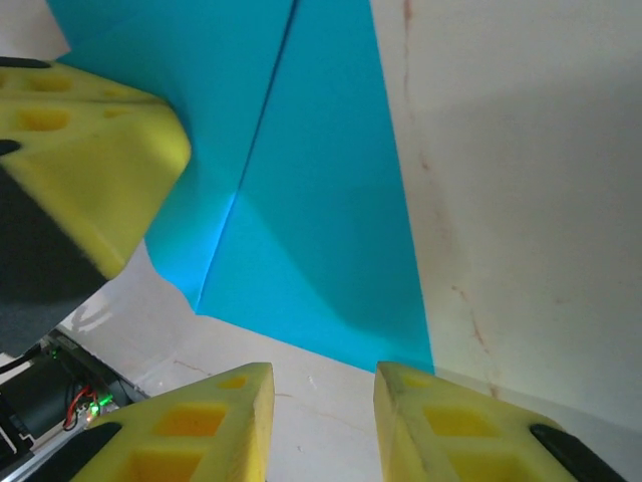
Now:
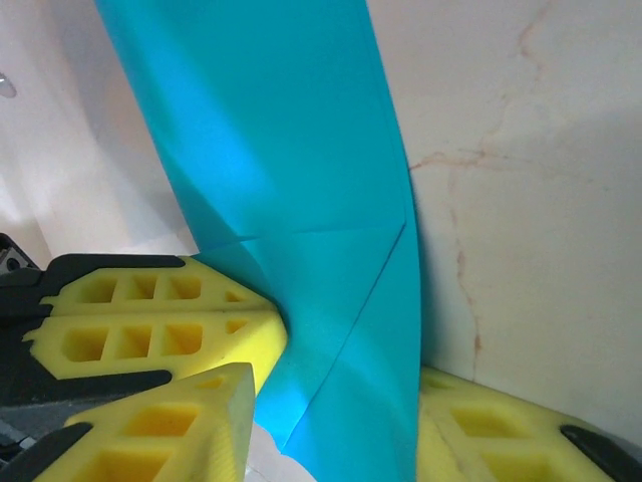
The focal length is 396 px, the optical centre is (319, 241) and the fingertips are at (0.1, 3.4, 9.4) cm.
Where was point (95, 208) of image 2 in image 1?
out of view
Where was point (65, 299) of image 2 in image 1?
out of view
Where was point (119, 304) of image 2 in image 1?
out of view
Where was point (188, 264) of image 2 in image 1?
[54, 67]
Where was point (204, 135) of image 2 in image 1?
out of view
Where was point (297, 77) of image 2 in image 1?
out of view
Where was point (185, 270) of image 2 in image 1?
[49, 71]
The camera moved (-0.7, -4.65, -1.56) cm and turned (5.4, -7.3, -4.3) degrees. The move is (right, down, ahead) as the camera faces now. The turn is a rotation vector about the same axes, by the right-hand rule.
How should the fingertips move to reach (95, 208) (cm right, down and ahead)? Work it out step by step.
In image 1: out of view, so can't triangulate
Estimated depth ≈ 26.6 cm
Right of the camera ≈ -15.2 cm
Down from the camera ≈ -2.2 cm
From the fingertips = (right, down, depth) - fingertips = (-15.2, -2.2, 26.6) - (0.1, 3.4, 9.4) = (-15.3, -5.6, 17.2) cm
Between the fingers? no
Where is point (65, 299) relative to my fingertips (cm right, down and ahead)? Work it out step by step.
In image 1: out of view, so can't triangulate
Estimated depth ≈ 11.0 cm
Right of the camera = (x - centre x) * depth / focal length = (65 - 319) * 11.0 / 396 = -7.1 cm
Down from the camera = (y - centre y) * depth / focal length = (299 - 241) * 11.0 / 396 = 1.6 cm
From the fingertips = (right, down, depth) - fingertips = (-7.1, 1.6, 11.0) - (0.1, 3.4, 9.4) = (-7.2, -1.8, 1.6) cm
Between the fingers? no
